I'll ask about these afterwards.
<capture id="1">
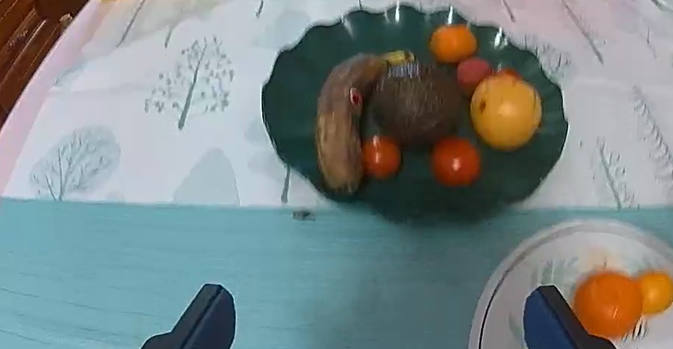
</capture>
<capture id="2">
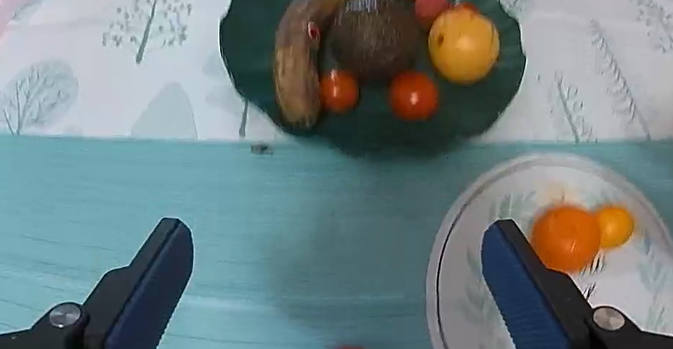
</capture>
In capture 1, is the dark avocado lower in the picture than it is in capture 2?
Yes

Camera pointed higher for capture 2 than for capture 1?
No

